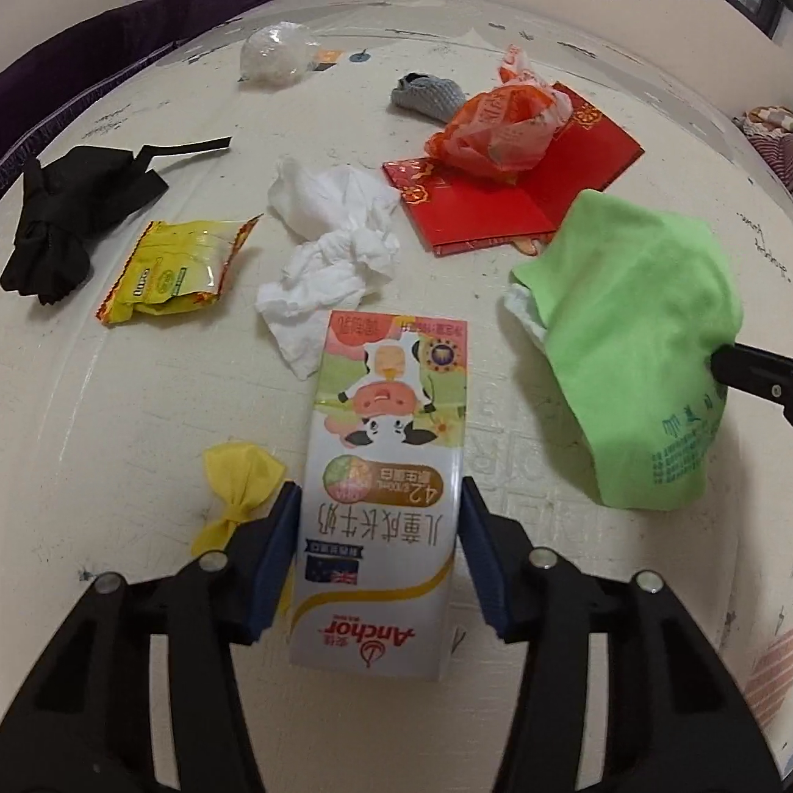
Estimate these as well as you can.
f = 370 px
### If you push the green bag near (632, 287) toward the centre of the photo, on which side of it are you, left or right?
right

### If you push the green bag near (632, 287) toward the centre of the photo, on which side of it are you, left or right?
right

